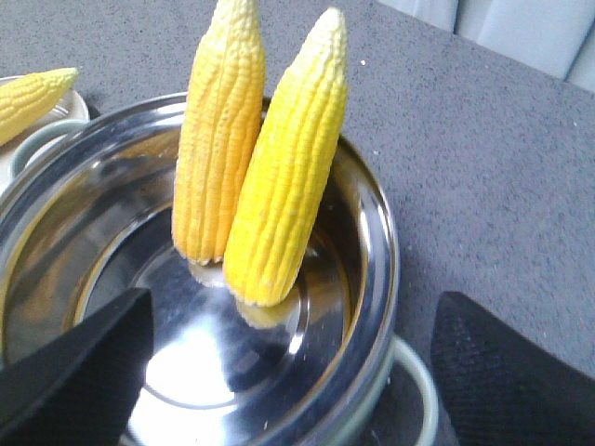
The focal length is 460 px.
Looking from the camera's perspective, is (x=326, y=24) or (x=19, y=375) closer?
(x=19, y=375)

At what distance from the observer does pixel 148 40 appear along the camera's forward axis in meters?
0.585

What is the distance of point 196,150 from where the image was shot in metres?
0.276

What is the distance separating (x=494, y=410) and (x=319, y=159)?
0.179m

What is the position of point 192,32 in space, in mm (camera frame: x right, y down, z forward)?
(-134, -226, 590)

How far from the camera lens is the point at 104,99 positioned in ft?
1.729

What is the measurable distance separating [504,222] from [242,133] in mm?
259

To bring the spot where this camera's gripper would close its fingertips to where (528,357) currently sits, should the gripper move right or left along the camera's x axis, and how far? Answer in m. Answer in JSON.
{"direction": "right", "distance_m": 0.043}

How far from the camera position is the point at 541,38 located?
46.2cm

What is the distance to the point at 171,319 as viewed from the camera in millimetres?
327

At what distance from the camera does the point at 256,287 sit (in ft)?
0.943

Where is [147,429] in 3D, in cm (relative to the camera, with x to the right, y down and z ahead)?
(-9.3, 13.6, 28.7)

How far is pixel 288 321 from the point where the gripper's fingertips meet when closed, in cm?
20.5

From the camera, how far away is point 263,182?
0.861ft

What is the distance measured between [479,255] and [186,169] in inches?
9.98

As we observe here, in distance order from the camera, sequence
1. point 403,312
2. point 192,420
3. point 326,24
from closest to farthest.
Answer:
1. point 326,24
2. point 192,420
3. point 403,312

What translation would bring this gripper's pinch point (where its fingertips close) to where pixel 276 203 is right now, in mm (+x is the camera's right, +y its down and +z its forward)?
(-12, -33, 141)

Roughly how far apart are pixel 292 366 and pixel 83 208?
6.73 inches

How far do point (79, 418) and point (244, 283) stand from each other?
20.8cm

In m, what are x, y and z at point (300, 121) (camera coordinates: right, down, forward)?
(0.001, -0.047, 0.245)

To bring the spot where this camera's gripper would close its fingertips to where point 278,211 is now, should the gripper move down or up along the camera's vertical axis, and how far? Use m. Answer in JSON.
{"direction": "up", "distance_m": 0.029}

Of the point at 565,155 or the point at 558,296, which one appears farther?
the point at 565,155

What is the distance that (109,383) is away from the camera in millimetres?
95

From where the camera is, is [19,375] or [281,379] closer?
[19,375]

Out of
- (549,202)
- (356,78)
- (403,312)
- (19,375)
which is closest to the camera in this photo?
(19,375)

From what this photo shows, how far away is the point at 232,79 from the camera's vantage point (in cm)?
25.4

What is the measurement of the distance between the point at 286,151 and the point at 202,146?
0.180ft
